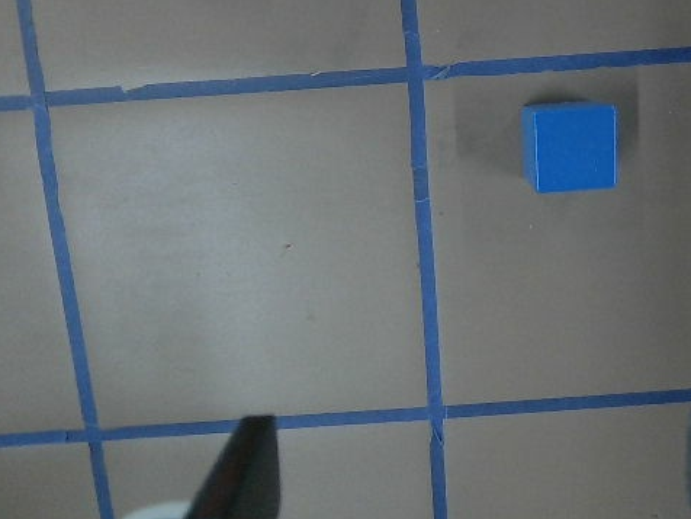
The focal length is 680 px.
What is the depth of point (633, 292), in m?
0.47
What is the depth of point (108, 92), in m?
0.44
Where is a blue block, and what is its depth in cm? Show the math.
Position in the image: (568, 138)
Edge pixels: (567, 104), (573, 189)
Apparent span = √((573 - 567)² + (189 - 104)²) = 85 px
True span ≈ 5.1 cm
Distance from the camera = focal length × true span / apparent span = 680 × 5.1 / 85 = 40.8 cm
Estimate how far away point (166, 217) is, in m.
0.45
